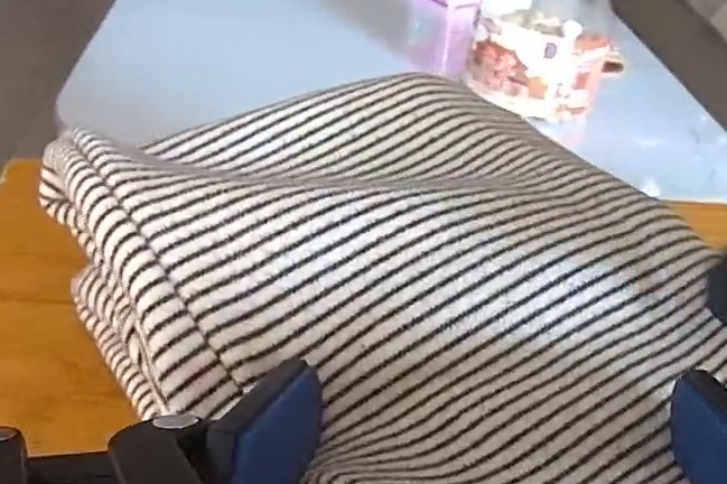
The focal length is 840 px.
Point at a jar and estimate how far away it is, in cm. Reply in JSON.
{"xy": [542, 38], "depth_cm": 67.1}
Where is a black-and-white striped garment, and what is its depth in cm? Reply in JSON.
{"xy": [499, 316], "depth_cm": 16.0}
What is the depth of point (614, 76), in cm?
83.7
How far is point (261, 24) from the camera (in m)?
0.775
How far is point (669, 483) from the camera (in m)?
0.143
